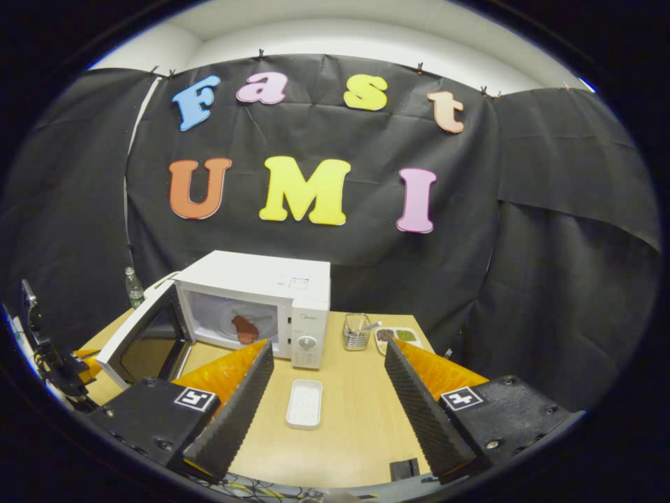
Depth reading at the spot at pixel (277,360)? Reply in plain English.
The z-distance from the camera to the spot at pixel (277,360) is 0.538 m.
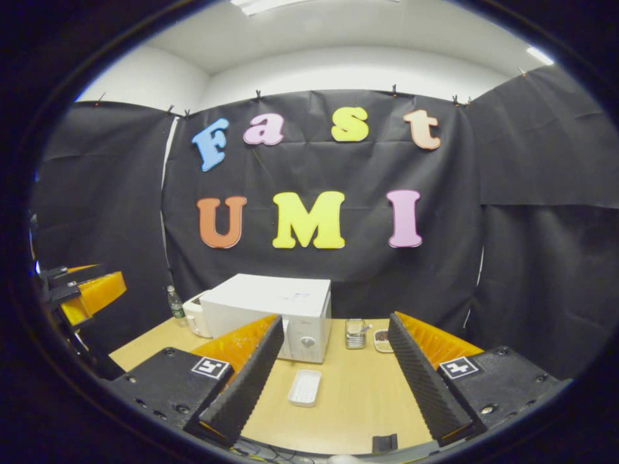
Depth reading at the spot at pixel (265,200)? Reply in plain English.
The z-distance from the camera to the spot at pixel (265,200) is 1.048 m.
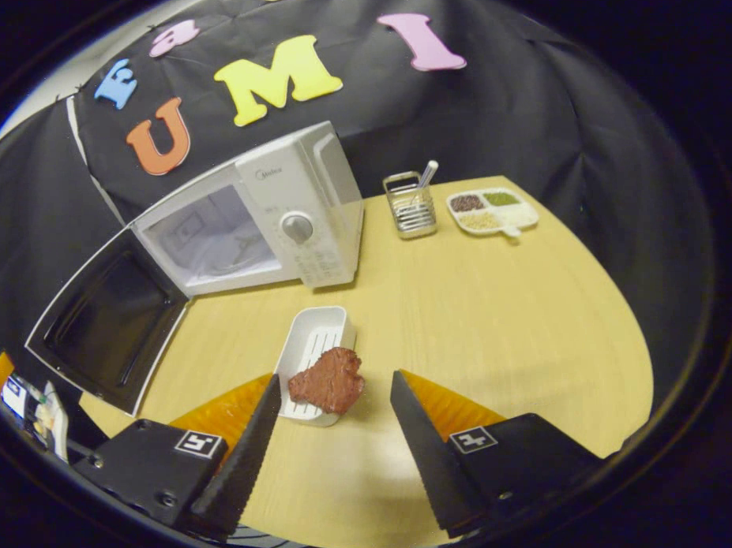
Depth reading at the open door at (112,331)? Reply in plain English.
The z-distance from the camera to the open door at (112,331) is 0.246 m.
